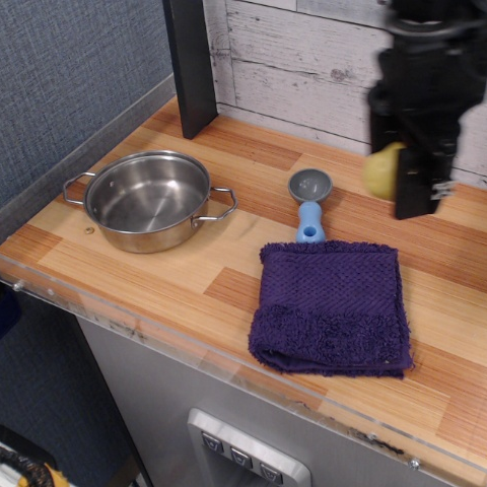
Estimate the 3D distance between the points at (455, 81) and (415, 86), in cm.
2.1
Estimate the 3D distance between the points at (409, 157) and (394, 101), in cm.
3.3
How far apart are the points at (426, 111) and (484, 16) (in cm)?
5.2
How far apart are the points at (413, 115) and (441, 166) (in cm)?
3.2
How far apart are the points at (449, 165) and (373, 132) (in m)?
0.064
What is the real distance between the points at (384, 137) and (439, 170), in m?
0.073
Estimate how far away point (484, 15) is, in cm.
30.0
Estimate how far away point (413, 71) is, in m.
0.305
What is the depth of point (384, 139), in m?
0.377
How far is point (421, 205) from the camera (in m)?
0.356
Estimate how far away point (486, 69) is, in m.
0.314
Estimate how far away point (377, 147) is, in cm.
38.0
